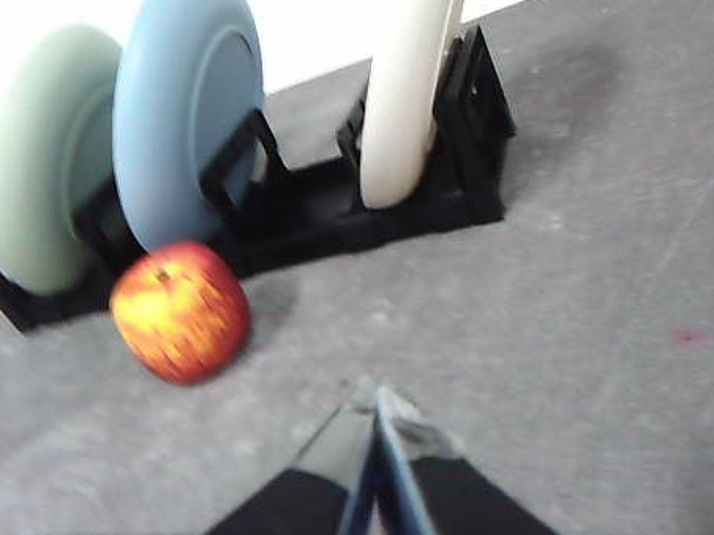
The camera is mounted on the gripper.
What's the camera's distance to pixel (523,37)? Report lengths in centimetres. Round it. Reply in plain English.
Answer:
Relative to the camera, pixel (523,37) sits at a depth of 62 centimetres.
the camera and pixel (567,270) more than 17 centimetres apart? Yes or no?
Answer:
Yes
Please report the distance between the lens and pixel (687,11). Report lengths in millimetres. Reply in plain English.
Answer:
The camera sees pixel (687,11) at a depth of 518 millimetres.
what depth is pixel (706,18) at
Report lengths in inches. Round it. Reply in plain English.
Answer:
In camera coordinates, pixel (706,18) has a depth of 20 inches.
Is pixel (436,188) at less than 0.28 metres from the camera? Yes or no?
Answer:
No
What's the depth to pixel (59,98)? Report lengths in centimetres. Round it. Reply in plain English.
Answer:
Along the camera's viewing axis, pixel (59,98) is 45 centimetres out.
